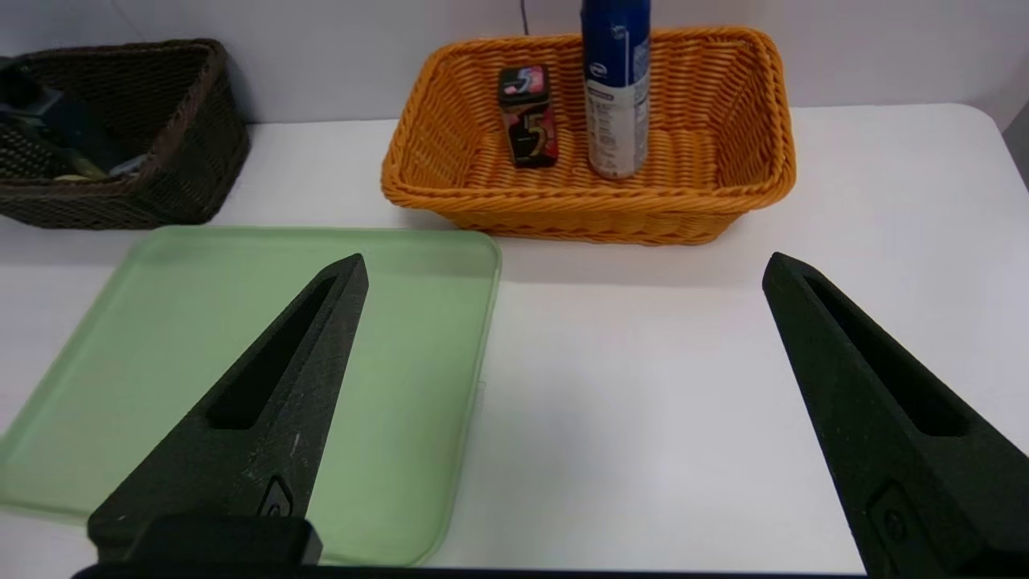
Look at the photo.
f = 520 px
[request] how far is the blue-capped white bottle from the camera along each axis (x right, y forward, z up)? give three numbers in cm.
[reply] 8.2, 40.9, 12.4
